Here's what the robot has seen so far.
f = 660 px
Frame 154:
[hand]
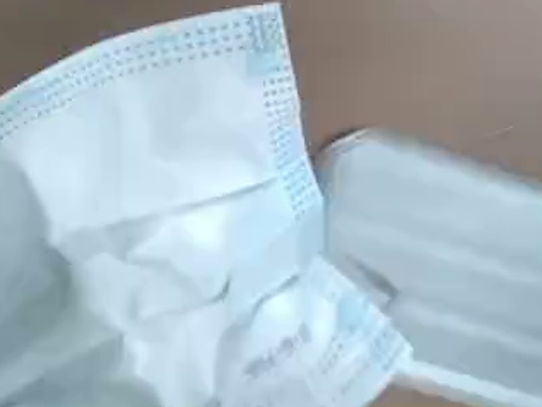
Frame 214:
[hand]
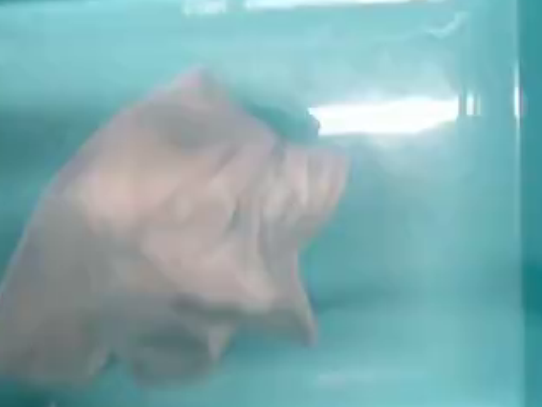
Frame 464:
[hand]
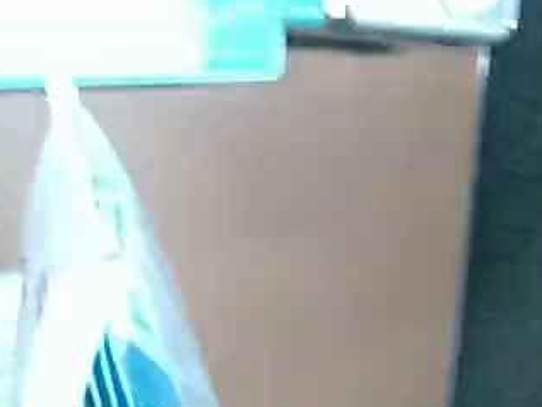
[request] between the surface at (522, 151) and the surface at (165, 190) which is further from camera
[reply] Farther: the surface at (522, 151)
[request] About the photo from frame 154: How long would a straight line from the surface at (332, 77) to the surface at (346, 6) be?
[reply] It comes to 0.036 m.
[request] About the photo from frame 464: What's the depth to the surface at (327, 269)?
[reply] Looks like 0.787 m.
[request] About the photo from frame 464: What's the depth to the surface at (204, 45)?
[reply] The surface at (204, 45) sits about 0.609 m away.
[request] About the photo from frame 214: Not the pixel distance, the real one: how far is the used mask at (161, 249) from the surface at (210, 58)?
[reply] I'd say 0.088 m.
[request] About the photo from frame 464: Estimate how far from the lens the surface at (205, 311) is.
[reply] Roughly 0.682 m.
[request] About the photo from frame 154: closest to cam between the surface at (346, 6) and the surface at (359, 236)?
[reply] Going with the surface at (346, 6).
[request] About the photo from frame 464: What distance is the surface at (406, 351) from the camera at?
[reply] That's 0.923 m.
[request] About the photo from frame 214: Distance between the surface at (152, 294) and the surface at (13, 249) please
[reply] My estimate is 0.069 m.
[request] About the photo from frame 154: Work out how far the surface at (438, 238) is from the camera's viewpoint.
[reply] The surface at (438, 238) sits about 0.378 m away.
